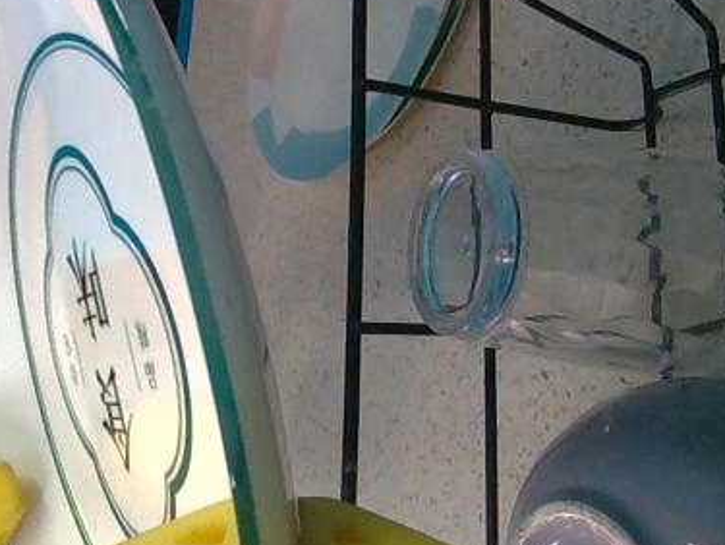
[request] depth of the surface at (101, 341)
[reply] Looks like 160 millimeters.
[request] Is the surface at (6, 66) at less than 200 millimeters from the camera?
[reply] Yes.
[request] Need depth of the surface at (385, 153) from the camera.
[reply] I'd say 454 millimeters.
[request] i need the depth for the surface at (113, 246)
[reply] 140 millimeters from the camera.
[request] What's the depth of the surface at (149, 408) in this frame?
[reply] Maybe 146 millimeters.
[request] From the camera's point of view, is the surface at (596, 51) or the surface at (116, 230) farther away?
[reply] The surface at (596, 51) is the farther one.
